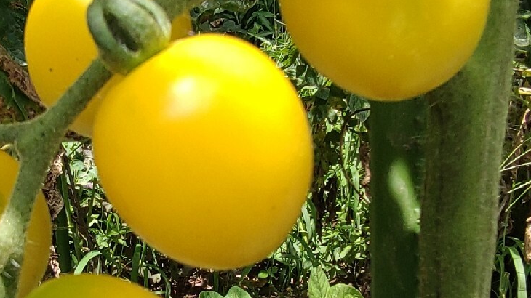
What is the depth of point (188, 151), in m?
0.113
